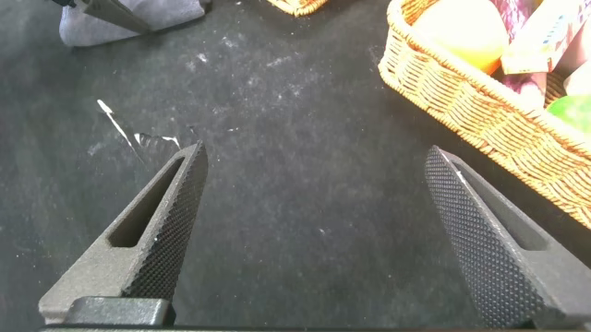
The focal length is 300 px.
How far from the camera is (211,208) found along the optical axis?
0.876ft

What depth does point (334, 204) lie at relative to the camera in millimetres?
252

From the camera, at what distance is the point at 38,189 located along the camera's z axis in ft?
0.990

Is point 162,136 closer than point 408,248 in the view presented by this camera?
No

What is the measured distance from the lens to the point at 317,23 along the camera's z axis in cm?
33.2

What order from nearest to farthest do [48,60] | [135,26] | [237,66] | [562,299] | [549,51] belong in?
[562,299], [549,51], [237,66], [135,26], [48,60]

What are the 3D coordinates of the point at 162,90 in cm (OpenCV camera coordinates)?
(-14.5, -8.6, 32.9)

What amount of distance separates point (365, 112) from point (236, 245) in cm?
16.6

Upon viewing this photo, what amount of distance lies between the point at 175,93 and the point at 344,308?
269 millimetres

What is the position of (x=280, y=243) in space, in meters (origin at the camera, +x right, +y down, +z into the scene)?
(-0.011, 0.061, 0.246)

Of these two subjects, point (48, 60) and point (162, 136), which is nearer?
point (162, 136)

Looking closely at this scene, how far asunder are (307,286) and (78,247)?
0.696ft

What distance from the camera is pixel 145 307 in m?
0.062

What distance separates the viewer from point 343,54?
310 mm

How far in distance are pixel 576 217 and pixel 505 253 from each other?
0.210 meters

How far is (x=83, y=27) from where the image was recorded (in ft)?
1.182

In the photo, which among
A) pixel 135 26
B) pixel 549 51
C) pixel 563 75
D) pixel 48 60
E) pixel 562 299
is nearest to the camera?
pixel 562 299

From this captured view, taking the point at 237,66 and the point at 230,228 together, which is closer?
the point at 230,228

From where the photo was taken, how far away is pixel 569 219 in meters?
0.220

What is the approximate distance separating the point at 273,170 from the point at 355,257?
103mm

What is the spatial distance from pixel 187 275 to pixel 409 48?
257mm

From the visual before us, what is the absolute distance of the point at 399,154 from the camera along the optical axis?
260 mm

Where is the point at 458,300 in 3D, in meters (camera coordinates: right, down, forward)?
(0.117, 0.093, 0.211)
